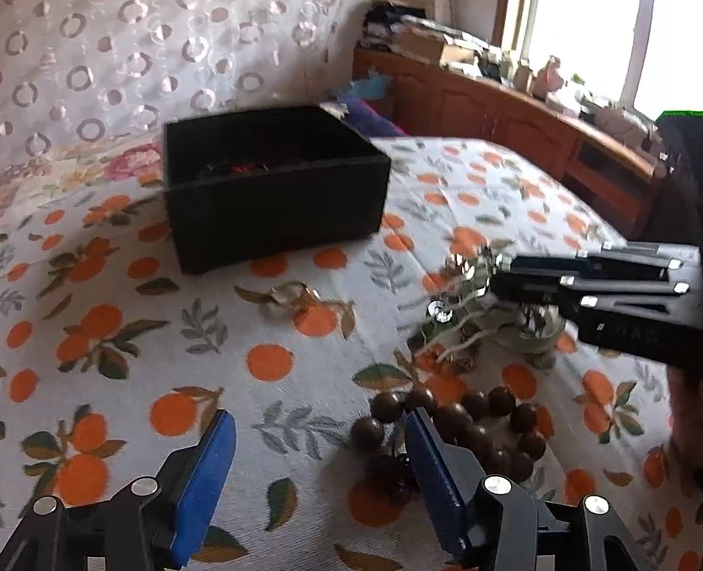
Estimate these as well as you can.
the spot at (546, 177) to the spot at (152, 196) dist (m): 0.436
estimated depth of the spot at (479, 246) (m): 0.248
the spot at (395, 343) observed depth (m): 0.174
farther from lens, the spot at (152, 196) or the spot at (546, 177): spot at (546, 177)
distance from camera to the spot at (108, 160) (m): 0.915
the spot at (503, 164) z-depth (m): 0.391
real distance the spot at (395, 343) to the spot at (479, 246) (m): 0.117
